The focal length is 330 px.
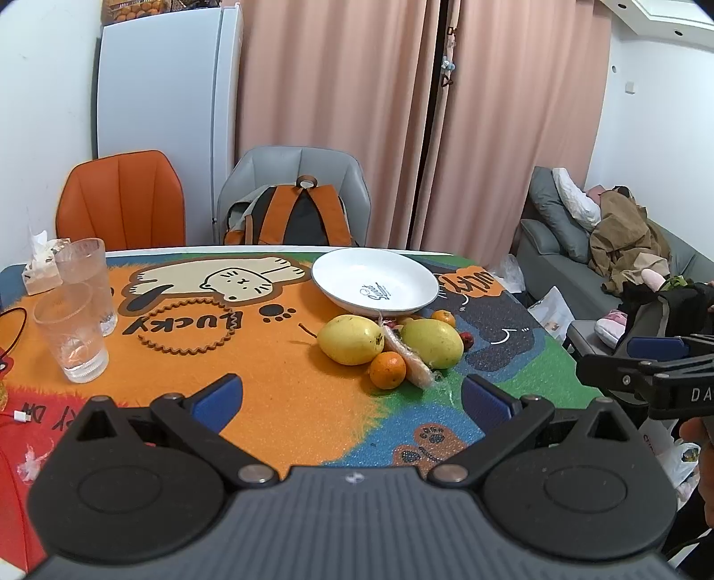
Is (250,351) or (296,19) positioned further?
(296,19)

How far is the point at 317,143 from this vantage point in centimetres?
153.6

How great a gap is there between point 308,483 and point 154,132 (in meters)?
1.272

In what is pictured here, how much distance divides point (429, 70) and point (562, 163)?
127.0 centimetres

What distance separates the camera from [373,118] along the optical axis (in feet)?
4.926

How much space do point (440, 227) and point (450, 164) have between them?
38.7cm

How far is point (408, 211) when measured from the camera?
179.3 cm

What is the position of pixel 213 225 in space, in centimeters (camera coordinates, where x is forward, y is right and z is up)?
(116.2, -52.5, 27.1)

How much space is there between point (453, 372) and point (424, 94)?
155.4 centimetres

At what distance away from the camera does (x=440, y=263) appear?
0.696 metres

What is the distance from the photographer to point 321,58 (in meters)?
1.290

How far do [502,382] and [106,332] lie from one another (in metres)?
0.544

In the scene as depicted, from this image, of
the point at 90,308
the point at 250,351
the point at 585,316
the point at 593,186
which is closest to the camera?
the point at 90,308

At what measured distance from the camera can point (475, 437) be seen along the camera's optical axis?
0.320m

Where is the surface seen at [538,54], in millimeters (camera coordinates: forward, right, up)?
(1391, 1152, 1504)

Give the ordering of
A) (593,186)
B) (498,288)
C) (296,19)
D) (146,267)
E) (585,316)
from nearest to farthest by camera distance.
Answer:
1. (146,267)
2. (498,288)
3. (296,19)
4. (585,316)
5. (593,186)

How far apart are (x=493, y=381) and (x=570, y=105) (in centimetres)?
233.2

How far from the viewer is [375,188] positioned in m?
1.731

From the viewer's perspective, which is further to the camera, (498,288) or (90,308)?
(498,288)

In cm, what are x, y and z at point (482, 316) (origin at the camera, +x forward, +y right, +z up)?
(53.2, 21.9, -3.3)

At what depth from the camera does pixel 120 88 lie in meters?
0.783

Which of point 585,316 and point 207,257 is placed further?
point 585,316

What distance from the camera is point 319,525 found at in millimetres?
46
